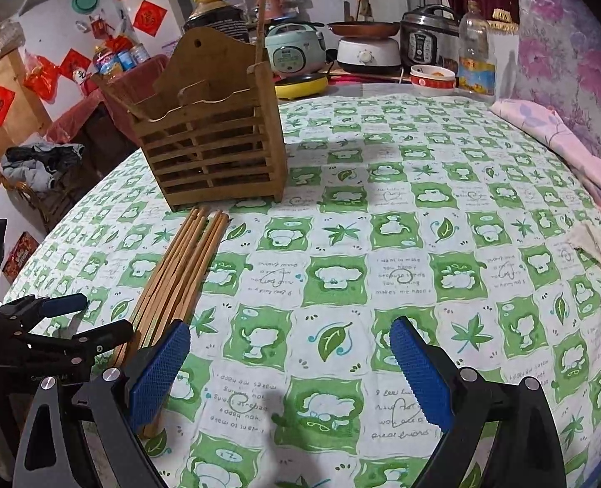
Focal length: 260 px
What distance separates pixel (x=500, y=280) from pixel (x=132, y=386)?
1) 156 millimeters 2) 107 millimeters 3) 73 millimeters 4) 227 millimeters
4
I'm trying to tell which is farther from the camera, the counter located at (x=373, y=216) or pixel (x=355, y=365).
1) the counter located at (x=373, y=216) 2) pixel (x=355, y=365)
1
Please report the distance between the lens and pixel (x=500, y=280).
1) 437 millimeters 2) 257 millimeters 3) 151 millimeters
3
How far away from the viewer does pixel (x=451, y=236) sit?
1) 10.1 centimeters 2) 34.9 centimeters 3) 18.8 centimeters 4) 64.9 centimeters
3
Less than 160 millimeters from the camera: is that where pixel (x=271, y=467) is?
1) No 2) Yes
2
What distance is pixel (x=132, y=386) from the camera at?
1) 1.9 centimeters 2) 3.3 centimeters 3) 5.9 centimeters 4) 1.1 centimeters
3
